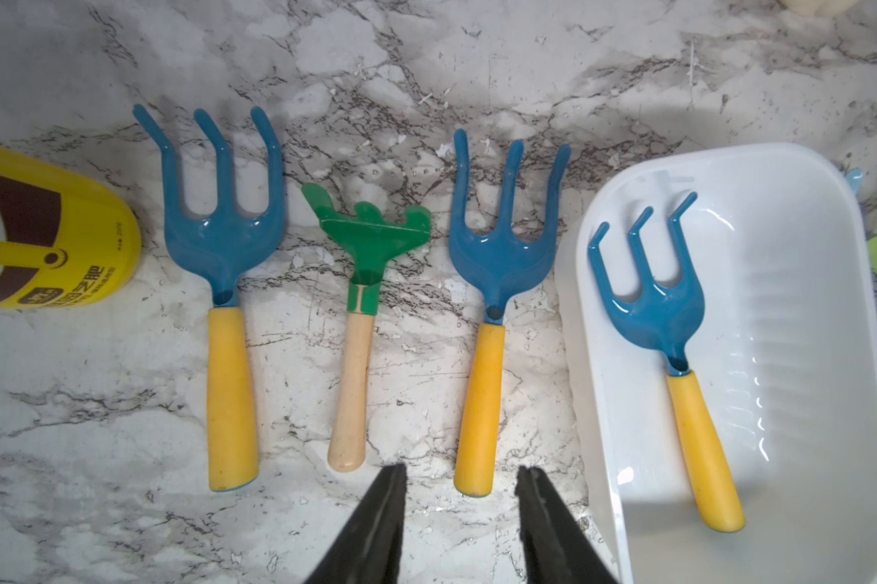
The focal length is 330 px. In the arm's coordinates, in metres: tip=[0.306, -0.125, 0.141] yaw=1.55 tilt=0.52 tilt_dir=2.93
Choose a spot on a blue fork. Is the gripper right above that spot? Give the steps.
Blue fork: at (222, 244)
Where the gripper would land: (438, 381)
Gap right in the picture ~ -0.136 m
Gap up in the picture ~ 0.085 m
Picture right, in the arm's axes = (cos(yaw), sin(yaw)) = (cos(1.55), sin(1.55)) = (0.021, 1.000)
Picture up, in the arm's axes = (-sin(yaw), cos(yaw)) = (-1.000, 0.021)
Move = gap right * picture right + gap up * picture up = -0.136 * (0.021, 1.000) + 0.085 * (-1.000, 0.021) = (-0.088, -0.134) m
New position = tip + move = (0.306, -0.125) + (-0.088, -0.134) = (0.218, -0.259) m
Distance to move = sqrt((-0.088)**2 + (-0.134)**2) = 0.160 m
Lined up (within 0.02 m)? 0.160 >= 0.02, so no
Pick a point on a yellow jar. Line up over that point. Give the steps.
Yellow jar: at (82, 262)
Where the gripper would land: (438, 381)
Gap right in the picture ~ -0.186 m
Gap up in the picture ~ 0.070 m
Picture right, in the arm's axes = (cos(yaw), sin(yaw)) = (cos(1.55), sin(1.55)) = (0.021, 1.000)
Picture up, in the arm's axes = (-sin(yaw), cos(yaw)) = (-1.000, 0.021)
Move = gap right * picture right + gap up * picture up = -0.186 * (0.021, 1.000) + 0.070 * (-1.000, 0.021) = (-0.074, -0.185) m
New position = tip + move = (0.306, -0.125) + (-0.074, -0.185) = (0.232, -0.310) m
Distance to move = sqrt((-0.074)**2 + (-0.185)**2) = 0.199 m
Lined up before moving (within 0.02 m)? 0.199 >= 0.02, so no
